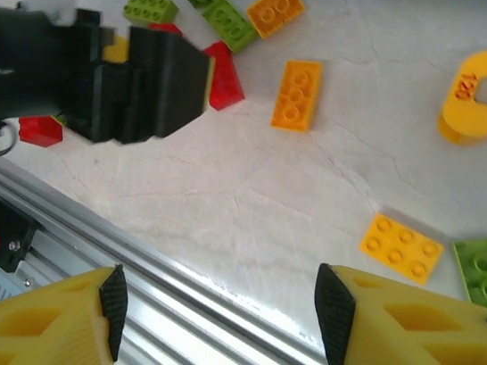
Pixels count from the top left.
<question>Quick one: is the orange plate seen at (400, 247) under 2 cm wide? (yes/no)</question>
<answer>No</answer>
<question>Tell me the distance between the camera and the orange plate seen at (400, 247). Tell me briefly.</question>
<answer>Around 24.9 cm.</answer>
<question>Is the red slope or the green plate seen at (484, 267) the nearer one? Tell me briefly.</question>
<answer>It looks like the green plate is nearer.</answer>
